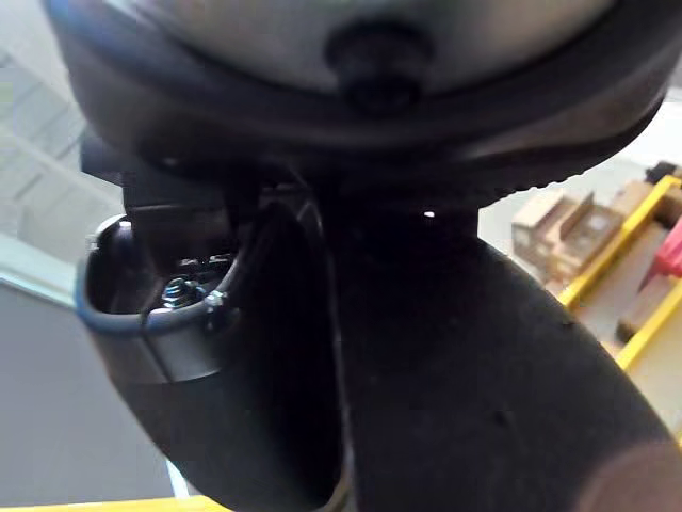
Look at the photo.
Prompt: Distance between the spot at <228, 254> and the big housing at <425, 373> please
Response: around 4.1 cm

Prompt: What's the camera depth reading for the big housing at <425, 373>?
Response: around 5.4 cm

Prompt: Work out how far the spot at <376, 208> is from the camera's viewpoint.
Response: around 6.4 cm

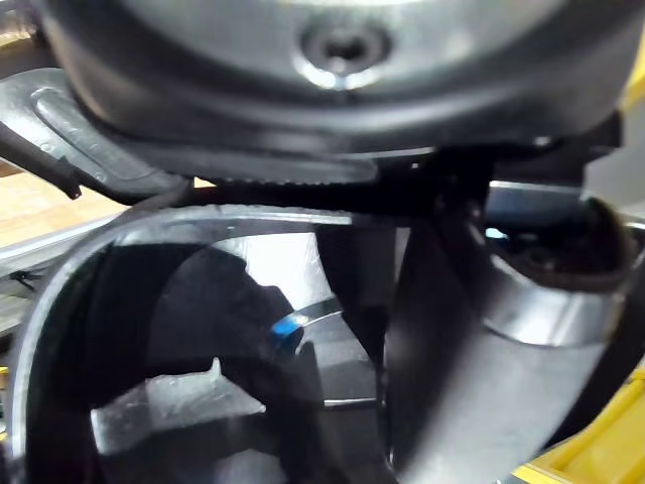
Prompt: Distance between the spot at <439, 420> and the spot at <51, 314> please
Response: around 10.6 cm

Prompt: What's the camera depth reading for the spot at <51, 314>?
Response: around 8.5 cm

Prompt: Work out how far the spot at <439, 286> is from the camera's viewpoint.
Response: around 6.1 cm

